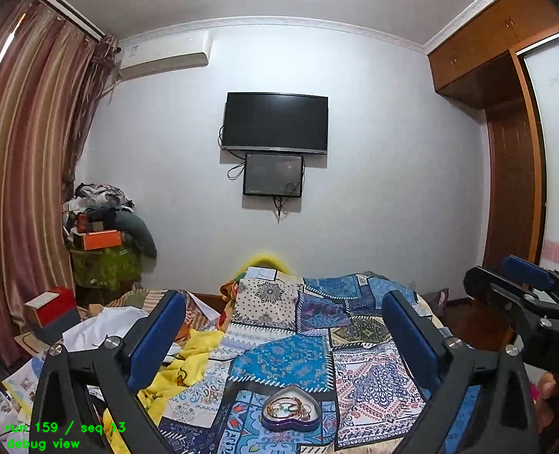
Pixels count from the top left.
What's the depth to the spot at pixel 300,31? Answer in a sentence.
I'd say 1.48 metres.
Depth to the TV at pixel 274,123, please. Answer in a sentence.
I'd say 1.52 metres.
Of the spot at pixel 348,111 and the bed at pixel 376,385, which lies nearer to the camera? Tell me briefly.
The bed at pixel 376,385.
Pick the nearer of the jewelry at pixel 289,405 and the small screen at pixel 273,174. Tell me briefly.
Going with the jewelry.
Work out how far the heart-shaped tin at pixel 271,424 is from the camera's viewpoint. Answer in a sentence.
It's 0.29 metres away.
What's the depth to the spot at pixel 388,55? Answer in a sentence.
The depth is 1.51 metres.
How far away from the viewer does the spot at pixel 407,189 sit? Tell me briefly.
Approximately 1.65 metres.
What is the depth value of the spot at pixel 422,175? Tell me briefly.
About 1.64 metres from the camera.
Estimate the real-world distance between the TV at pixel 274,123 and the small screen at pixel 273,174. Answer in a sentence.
My estimate is 0.36 metres.
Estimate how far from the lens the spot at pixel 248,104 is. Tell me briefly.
Approximately 1.50 metres.
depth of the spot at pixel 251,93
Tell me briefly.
About 1.49 metres from the camera.
